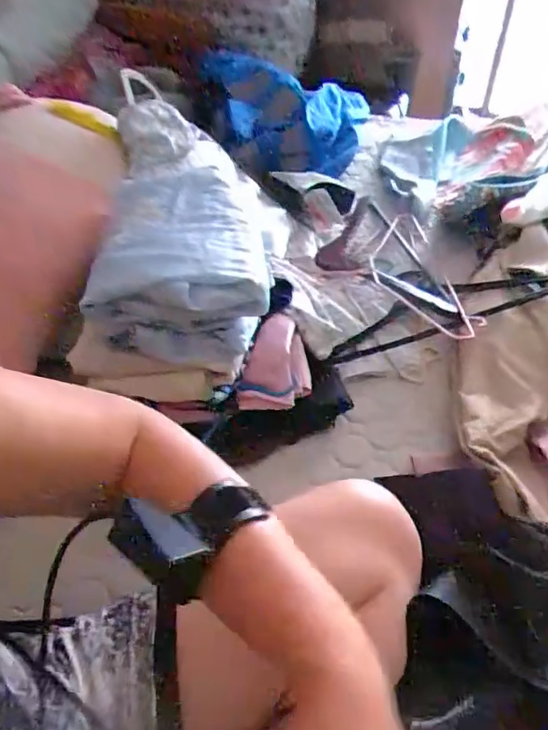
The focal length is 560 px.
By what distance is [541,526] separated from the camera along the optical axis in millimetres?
556

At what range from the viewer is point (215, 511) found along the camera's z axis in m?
0.35

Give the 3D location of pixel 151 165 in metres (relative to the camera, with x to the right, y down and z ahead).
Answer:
(-0.176, -0.288, 0.811)

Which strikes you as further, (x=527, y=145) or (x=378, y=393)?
(x=527, y=145)

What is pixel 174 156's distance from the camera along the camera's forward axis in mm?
835

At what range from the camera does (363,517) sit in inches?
20.82

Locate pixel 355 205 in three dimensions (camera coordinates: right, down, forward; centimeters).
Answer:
(15.7, -31.0, 109.3)

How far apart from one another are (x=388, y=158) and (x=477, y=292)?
0.56m

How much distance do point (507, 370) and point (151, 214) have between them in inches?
19.40

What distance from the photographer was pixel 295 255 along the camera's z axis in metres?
0.97

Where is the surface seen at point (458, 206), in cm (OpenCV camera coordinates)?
(32.9, -28.3, 100.3)

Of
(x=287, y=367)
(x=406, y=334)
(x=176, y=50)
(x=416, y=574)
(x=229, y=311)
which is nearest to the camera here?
(x=416, y=574)

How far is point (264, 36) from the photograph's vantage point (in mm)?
1558

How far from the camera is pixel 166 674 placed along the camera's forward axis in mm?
460

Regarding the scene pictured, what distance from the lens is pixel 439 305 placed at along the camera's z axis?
83.0 cm

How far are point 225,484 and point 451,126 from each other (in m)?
1.14

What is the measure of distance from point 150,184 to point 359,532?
0.52 meters

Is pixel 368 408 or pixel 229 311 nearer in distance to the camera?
pixel 229 311

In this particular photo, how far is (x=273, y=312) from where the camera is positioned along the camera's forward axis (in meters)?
0.77

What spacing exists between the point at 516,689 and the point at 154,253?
20.98 inches

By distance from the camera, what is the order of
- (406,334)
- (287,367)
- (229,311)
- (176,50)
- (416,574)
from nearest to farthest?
(416,574), (229,311), (287,367), (406,334), (176,50)

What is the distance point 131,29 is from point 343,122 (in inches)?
20.65

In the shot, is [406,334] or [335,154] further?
[335,154]
